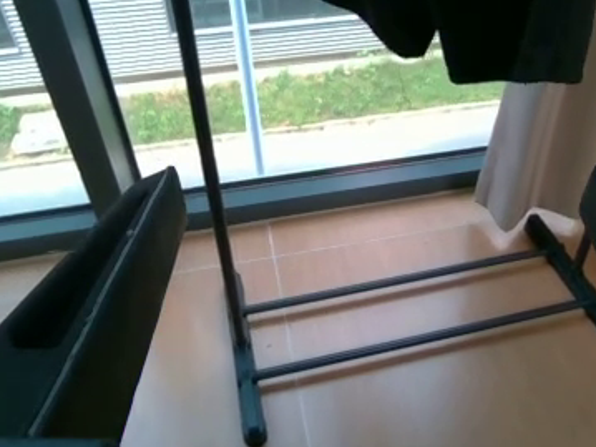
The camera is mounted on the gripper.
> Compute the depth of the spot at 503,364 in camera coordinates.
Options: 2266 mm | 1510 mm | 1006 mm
1006 mm
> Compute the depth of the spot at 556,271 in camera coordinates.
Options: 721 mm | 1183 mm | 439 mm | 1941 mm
1183 mm
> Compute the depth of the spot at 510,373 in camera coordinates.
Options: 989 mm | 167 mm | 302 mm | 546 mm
989 mm
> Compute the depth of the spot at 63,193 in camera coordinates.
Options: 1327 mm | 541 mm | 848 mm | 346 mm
1327 mm
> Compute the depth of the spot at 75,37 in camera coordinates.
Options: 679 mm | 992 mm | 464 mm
992 mm
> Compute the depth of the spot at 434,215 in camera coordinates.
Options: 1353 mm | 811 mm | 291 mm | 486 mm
1353 mm
